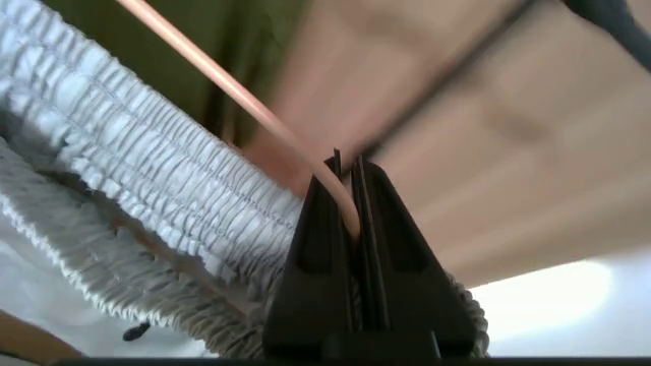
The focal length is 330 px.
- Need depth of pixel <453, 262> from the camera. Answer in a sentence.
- Pixel <453, 262> is at a depth of 109.0 centimeters.
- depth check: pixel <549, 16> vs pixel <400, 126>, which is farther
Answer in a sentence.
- Ranking pixel <549, 16> and pixel <400, 126> by depth, the farther comes out as pixel <400, 126>.
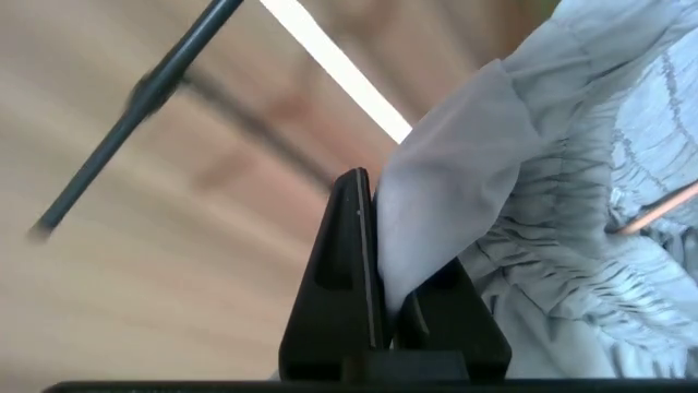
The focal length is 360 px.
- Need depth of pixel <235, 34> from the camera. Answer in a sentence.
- Pixel <235, 34> is at a depth of 61.9 centimeters.
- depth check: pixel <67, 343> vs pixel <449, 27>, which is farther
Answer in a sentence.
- Ranking pixel <67, 343> and pixel <449, 27> by depth, the farther comes out as pixel <67, 343>.
